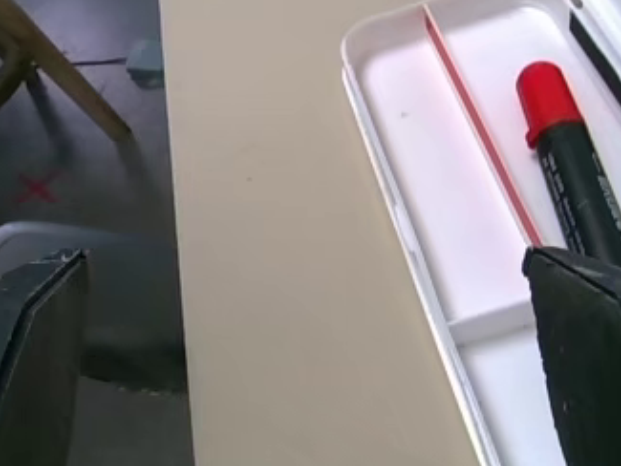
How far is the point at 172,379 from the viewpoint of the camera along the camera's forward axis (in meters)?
0.505

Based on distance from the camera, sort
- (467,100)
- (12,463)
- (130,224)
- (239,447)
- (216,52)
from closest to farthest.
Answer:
(12,463) < (239,447) < (467,100) < (216,52) < (130,224)

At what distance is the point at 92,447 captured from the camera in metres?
1.049

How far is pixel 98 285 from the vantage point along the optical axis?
448 millimetres

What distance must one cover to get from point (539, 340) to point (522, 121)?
0.554 ft

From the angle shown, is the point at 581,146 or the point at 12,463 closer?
the point at 12,463

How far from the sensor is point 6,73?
115.2 centimetres

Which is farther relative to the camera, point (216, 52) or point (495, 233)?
point (216, 52)

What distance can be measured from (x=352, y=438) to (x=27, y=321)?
5.97 inches

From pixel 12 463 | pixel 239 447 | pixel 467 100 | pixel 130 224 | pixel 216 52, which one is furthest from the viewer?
pixel 130 224

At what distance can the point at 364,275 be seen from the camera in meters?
0.257

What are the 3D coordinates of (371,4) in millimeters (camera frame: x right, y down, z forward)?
(26, -99, 328)

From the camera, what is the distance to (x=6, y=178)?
1.388 m

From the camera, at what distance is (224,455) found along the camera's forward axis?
0.232 metres

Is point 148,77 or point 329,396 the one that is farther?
point 148,77

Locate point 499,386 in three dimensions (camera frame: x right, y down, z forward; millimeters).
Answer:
(55, 45, 224)

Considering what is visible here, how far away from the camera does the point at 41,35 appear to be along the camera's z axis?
1.181 metres

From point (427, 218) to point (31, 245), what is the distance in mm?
270

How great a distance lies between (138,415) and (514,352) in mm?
914

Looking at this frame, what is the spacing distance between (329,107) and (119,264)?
22.0 centimetres

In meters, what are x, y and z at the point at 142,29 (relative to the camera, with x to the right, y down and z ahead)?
(-0.340, -0.411, 1.499)

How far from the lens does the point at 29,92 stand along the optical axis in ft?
4.962
